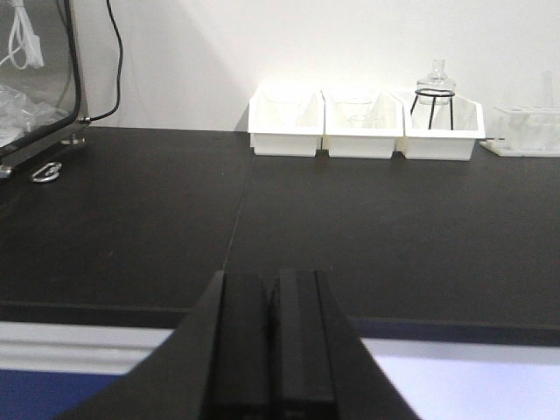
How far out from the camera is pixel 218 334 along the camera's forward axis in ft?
0.29

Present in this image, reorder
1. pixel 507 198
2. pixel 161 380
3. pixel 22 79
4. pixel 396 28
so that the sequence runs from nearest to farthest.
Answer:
pixel 161 380 < pixel 507 198 < pixel 22 79 < pixel 396 28

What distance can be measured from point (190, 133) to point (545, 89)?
0.86 m

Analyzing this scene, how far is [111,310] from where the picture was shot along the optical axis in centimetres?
42.7

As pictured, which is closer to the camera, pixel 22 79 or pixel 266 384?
pixel 266 384

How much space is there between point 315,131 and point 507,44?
1.722ft

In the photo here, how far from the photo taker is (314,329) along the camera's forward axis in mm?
91

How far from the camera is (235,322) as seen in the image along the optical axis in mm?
96

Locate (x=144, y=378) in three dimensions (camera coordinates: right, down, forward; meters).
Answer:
(-0.022, 0.032, 0.075)

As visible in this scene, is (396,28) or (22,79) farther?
(396,28)

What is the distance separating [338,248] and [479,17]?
2.483ft

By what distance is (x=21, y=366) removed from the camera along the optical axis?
19.26 inches

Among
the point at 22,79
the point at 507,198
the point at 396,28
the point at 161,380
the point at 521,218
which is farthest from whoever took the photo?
the point at 396,28

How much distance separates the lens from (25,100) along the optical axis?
0.80m

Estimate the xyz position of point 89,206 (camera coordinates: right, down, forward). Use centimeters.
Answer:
(-27.4, 2.2, 64.9)

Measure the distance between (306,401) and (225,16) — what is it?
1.05m

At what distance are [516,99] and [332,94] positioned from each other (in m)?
0.44

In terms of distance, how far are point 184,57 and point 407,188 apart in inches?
24.90

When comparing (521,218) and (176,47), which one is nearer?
(521,218)

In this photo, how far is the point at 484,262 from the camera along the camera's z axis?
0.53m

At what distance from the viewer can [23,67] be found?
0.79 meters

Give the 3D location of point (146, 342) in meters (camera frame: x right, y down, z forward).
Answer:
(-0.131, 0.155, 0.450)

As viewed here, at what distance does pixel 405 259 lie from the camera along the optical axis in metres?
0.53
